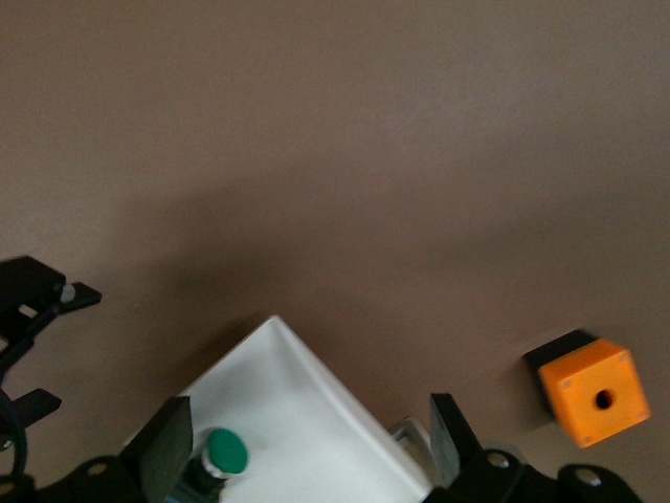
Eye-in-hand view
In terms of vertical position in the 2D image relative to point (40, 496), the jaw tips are further up.
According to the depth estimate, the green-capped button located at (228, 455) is 33.6 cm from the camera.
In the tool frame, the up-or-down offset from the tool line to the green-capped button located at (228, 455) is 12.8 cm down.
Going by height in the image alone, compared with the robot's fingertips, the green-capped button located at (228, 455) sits lower.
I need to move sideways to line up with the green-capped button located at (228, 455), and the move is 7.9 cm to the left.
